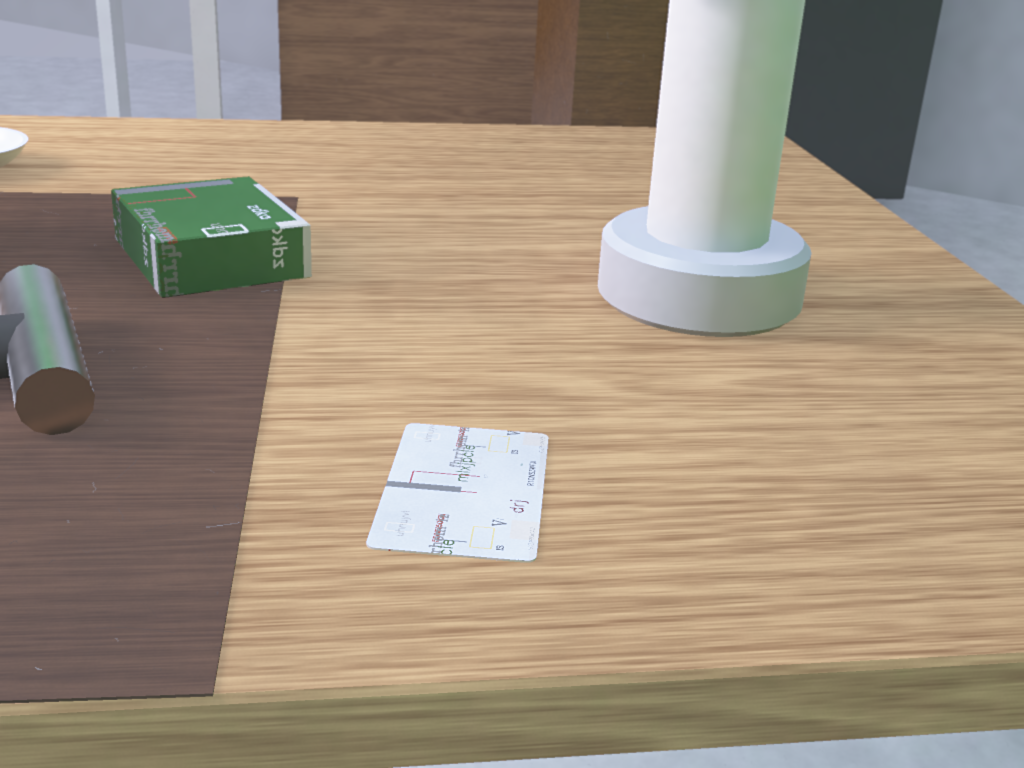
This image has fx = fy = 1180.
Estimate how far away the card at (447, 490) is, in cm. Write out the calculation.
Real size ≈ 5.4 cm
Endpoints: (386, 485), (541, 498)
Size in the image = sqrt((541 - 386)^2 + (498 - 485)^2) = 156 px
Distance from the camera = focal length * real size / size in the image = 1180 * 5.4 / 156 = 40.8 cm
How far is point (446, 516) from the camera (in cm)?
38.9
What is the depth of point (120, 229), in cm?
60.2
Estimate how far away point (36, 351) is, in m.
0.427
